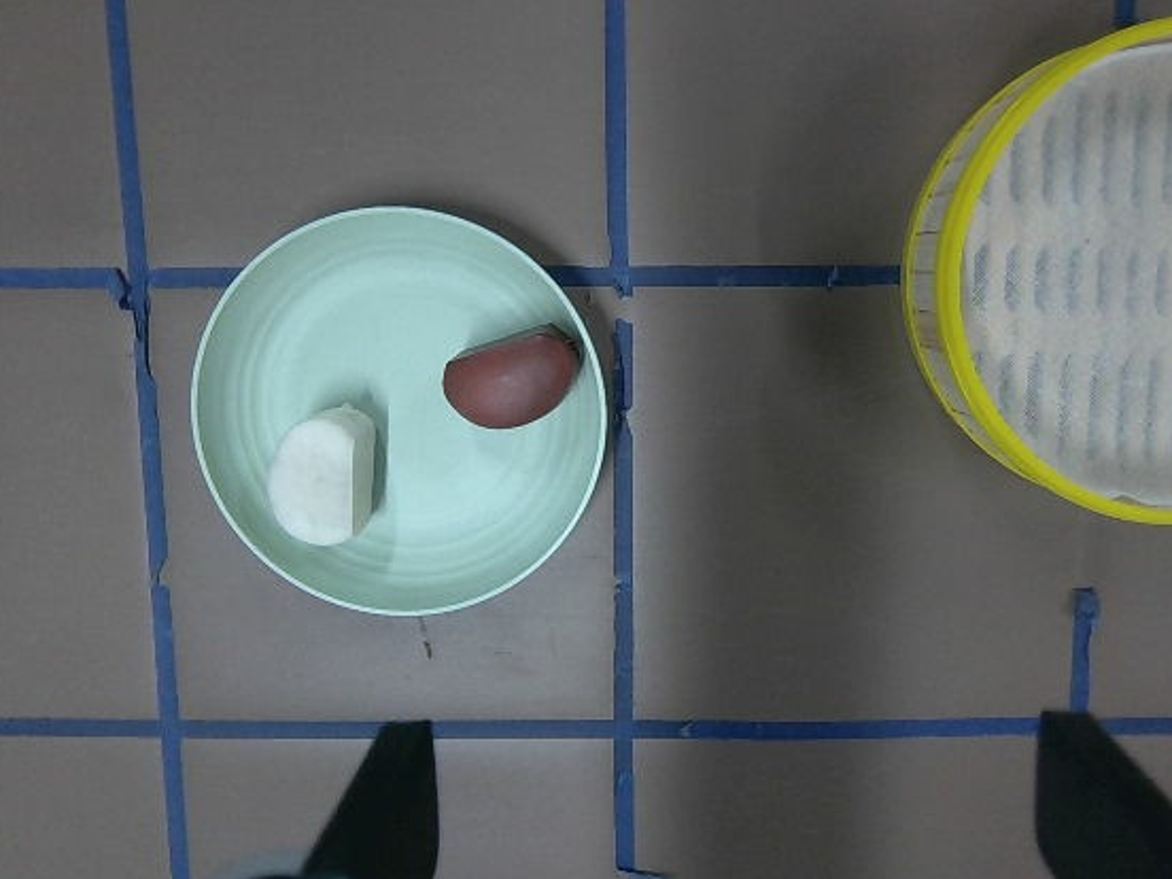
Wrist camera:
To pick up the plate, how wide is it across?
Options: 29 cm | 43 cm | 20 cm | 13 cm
20 cm

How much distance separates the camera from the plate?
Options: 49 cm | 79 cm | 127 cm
49 cm

